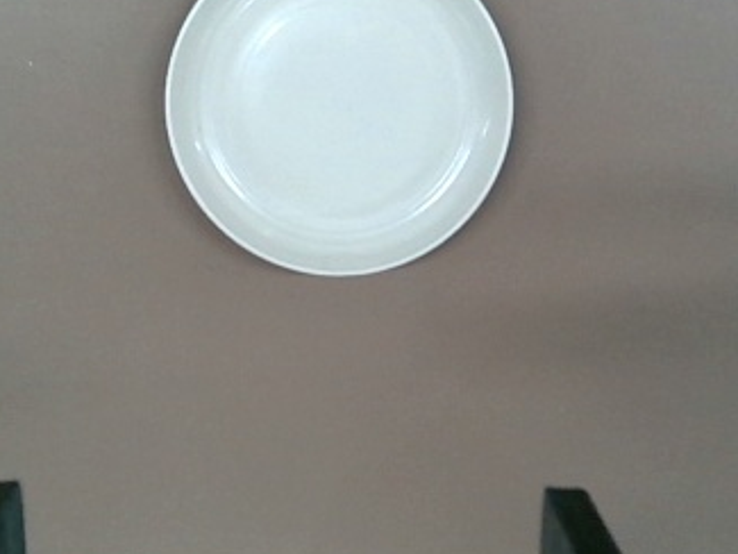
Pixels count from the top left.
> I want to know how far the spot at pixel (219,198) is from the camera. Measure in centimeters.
51.5 cm.
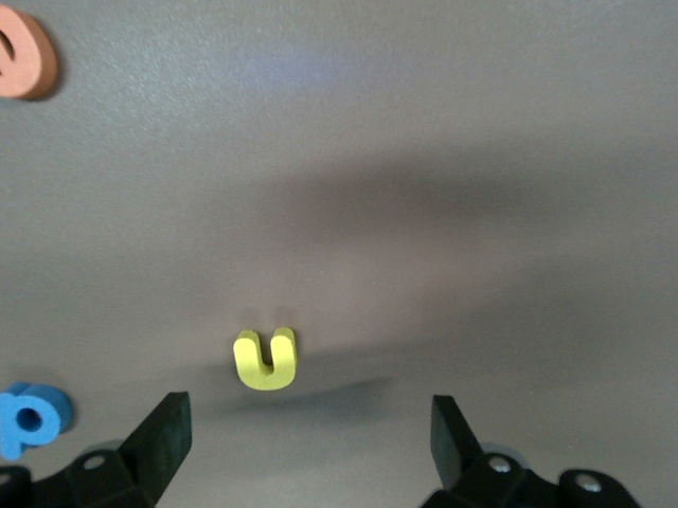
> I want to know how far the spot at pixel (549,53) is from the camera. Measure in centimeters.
13.8 cm.
